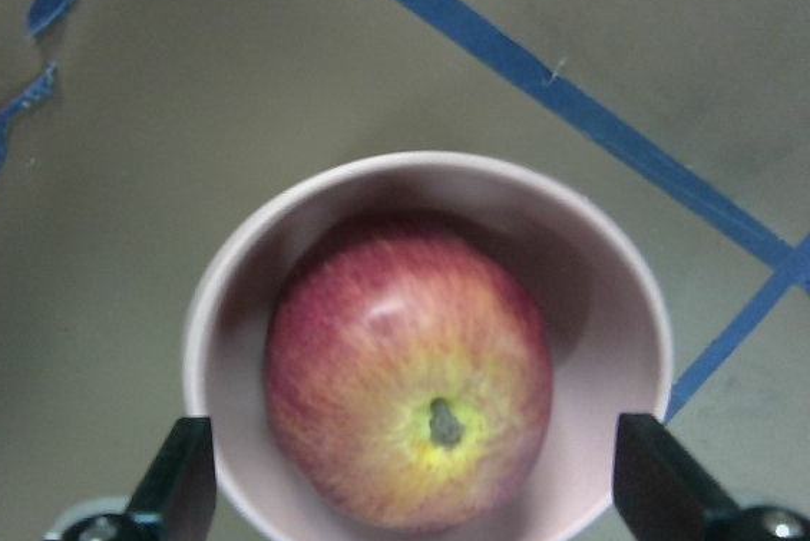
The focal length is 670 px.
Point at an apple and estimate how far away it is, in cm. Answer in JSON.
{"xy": [410, 366], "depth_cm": 16.5}
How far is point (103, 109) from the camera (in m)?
0.184
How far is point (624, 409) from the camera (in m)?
0.199
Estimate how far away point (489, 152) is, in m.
0.203
